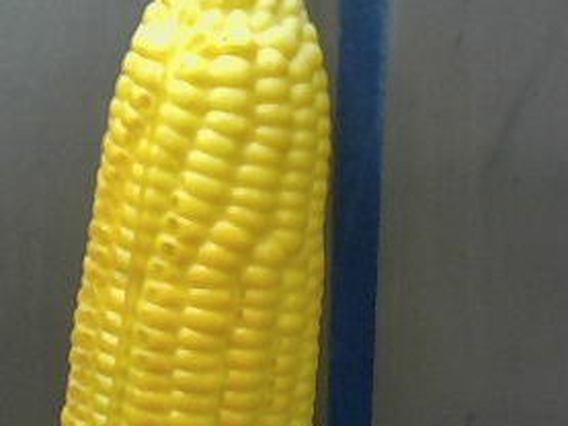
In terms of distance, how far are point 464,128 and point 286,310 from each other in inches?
2.28

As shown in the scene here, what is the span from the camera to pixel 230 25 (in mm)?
164

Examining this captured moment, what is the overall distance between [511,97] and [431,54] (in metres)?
0.019

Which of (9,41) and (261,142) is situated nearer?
(261,142)

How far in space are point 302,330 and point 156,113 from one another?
0.048 metres

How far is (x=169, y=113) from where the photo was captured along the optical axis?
163mm

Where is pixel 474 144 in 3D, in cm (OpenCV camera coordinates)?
(4.0, -1.4, 20.0)

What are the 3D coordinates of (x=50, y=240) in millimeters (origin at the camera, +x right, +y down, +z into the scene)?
(-53, 6, 213)

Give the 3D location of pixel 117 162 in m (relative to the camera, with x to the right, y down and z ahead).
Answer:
(-0.030, -0.009, 0.171)

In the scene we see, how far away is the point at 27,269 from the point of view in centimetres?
21.5

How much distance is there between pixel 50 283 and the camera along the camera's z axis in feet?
0.707

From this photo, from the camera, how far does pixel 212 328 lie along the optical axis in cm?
16.7

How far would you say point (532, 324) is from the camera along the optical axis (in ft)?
0.678

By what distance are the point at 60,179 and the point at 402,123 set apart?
76 millimetres

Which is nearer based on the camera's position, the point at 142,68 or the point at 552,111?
the point at 142,68

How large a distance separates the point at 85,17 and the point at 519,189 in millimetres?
100

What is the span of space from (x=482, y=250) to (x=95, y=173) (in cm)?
8.6

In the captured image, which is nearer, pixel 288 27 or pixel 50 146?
pixel 288 27

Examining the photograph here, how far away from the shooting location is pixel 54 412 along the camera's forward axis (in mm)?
222

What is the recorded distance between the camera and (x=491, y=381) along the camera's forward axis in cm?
21.0

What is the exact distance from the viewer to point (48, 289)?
0.216m
